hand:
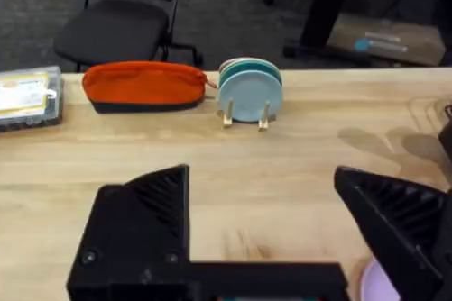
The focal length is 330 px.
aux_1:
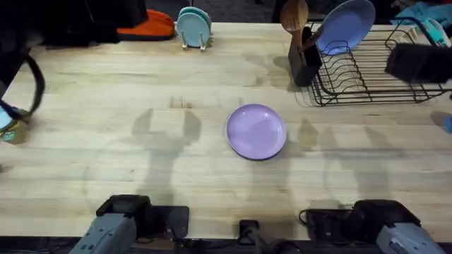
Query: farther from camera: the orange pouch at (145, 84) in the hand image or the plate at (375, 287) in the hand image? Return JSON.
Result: {"result": "orange pouch"}
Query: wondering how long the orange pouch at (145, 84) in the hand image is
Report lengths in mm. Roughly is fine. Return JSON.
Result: {"result_mm": 235}
